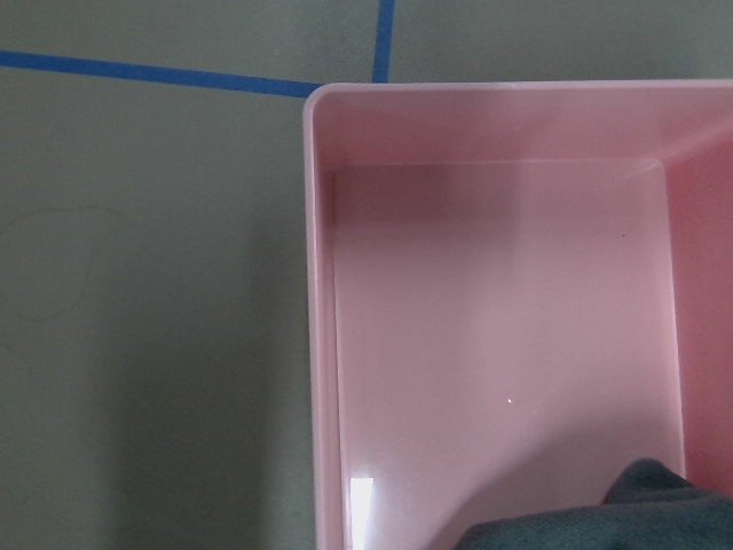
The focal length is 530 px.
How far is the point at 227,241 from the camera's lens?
1.097 ft

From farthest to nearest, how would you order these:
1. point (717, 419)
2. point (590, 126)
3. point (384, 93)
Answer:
point (717, 419) > point (590, 126) > point (384, 93)

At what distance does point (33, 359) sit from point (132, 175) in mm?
128

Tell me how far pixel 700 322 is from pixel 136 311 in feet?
1.143

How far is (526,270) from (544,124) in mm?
96

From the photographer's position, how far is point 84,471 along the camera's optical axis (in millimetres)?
323

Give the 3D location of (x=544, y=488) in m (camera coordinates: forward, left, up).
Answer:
(0.333, -0.111, -0.135)

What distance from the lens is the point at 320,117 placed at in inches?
9.85

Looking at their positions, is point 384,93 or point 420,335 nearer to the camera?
point 384,93

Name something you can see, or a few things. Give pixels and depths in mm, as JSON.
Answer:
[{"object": "bin", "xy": [493, 345], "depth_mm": 336}, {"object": "cloth", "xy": [607, 509], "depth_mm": 277}]

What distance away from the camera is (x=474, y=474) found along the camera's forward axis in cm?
33.0

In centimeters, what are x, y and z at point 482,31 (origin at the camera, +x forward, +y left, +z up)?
(35.0, -7.6, 16.0)

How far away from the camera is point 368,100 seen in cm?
24.6

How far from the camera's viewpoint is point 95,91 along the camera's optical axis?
33.6 cm

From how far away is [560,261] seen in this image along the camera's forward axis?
0.342 metres

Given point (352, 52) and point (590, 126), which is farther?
point (352, 52)

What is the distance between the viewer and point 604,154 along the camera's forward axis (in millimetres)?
341

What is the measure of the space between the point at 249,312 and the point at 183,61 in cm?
16.6
